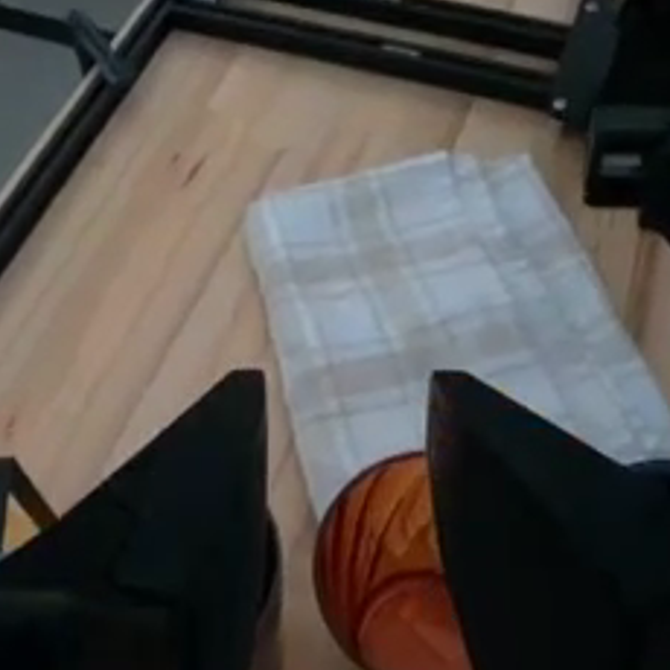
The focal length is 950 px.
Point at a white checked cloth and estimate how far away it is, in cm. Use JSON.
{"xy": [423, 266], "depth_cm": 57.8}
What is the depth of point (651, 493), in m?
0.075
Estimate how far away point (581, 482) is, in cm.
7.6
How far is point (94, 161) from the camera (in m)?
0.680
